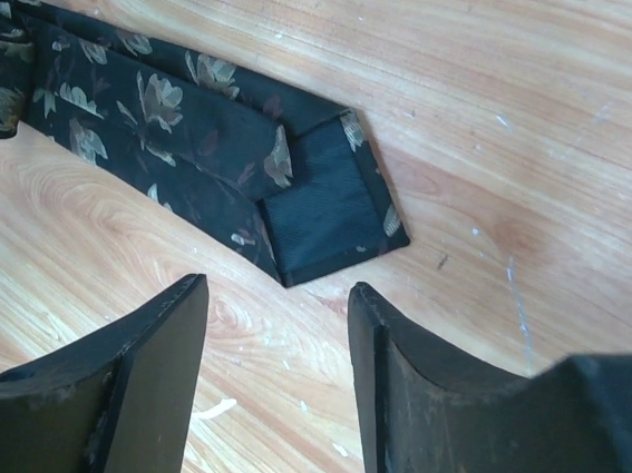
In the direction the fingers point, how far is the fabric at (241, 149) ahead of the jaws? around 7.2 centimeters
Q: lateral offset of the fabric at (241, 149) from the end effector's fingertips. left by 1.6 centimeters
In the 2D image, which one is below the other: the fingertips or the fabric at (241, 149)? the fingertips
